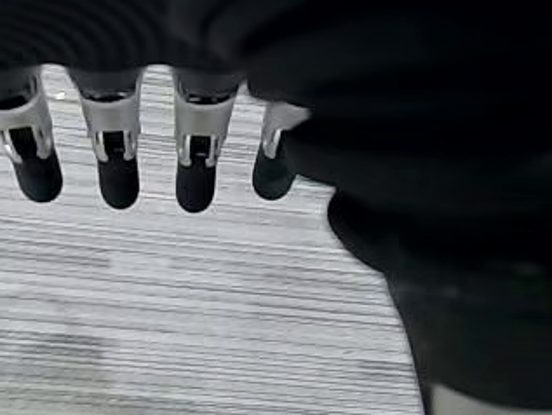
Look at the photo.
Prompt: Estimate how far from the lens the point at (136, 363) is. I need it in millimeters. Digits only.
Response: 599

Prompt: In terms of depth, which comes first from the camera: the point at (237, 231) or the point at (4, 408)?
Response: point at (4, 408)

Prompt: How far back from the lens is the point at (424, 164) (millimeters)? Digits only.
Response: 53

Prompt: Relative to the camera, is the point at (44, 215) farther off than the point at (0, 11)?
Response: yep

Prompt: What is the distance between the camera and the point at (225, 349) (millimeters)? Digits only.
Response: 638

